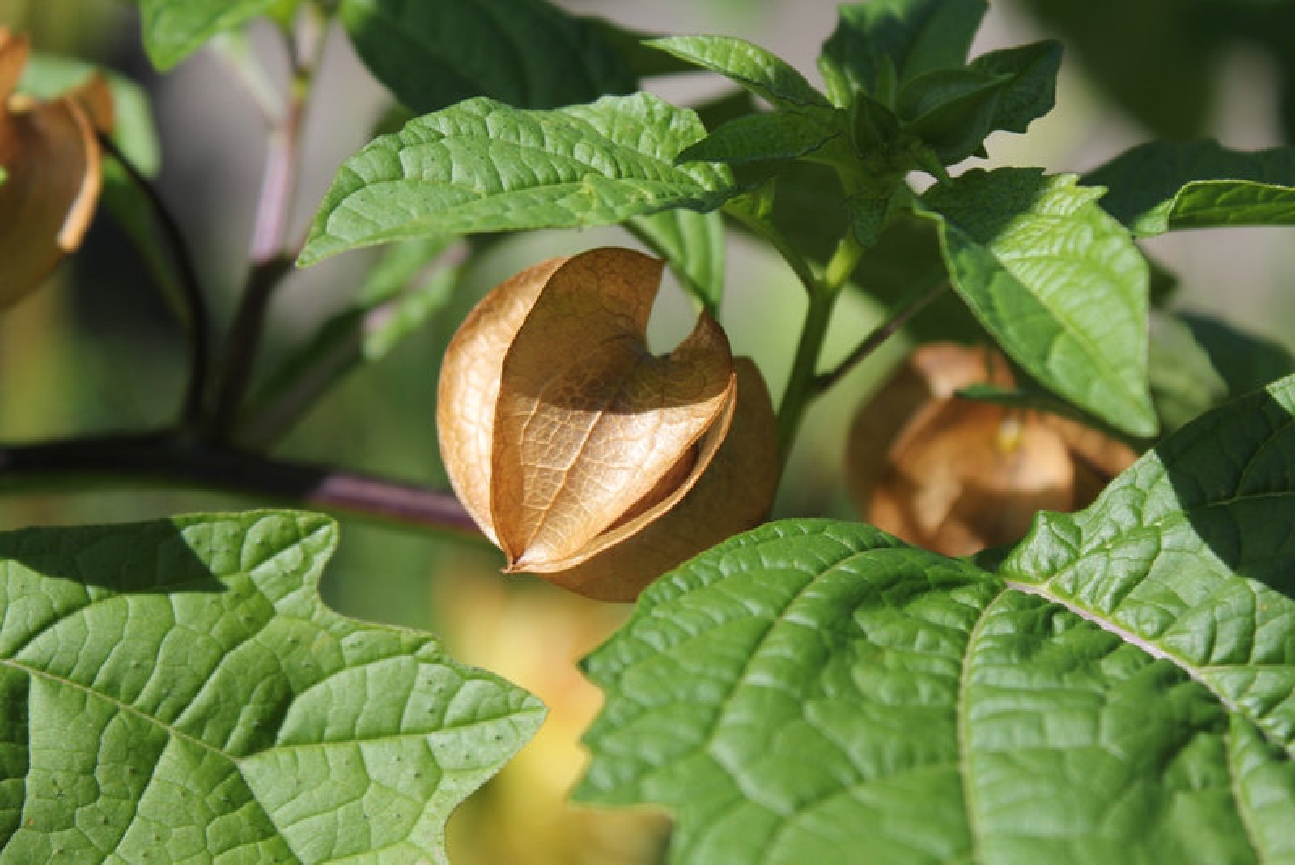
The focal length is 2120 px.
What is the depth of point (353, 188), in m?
0.159
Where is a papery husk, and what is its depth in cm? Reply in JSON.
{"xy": [580, 409], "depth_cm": 18.3}
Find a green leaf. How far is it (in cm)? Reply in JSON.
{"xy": [517, 172], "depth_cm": 16.5}
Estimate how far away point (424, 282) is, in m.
0.269
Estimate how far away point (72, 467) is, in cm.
22.0
